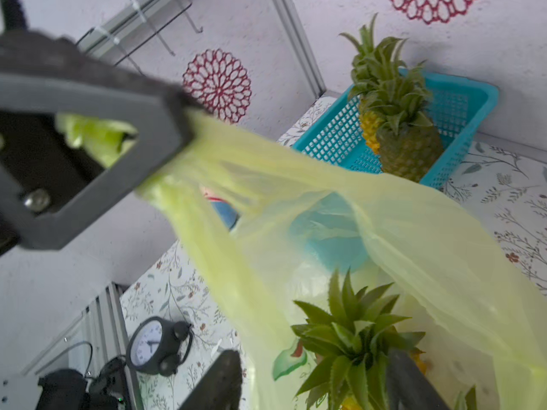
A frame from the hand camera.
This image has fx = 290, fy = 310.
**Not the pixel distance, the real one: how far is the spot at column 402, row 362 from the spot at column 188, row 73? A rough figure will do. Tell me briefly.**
Straight line: 71 centimeters.

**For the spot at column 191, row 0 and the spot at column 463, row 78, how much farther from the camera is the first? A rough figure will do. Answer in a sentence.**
My estimate is 20 centimeters.

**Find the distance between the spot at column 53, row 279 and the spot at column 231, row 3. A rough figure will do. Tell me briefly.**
Straight line: 70 centimeters.

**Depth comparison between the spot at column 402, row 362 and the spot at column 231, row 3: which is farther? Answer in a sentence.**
That would be the spot at column 231, row 3.

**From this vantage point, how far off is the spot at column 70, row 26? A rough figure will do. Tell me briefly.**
Approximately 55 centimeters.

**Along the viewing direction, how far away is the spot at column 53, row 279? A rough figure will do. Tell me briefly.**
72 centimeters, roughly.

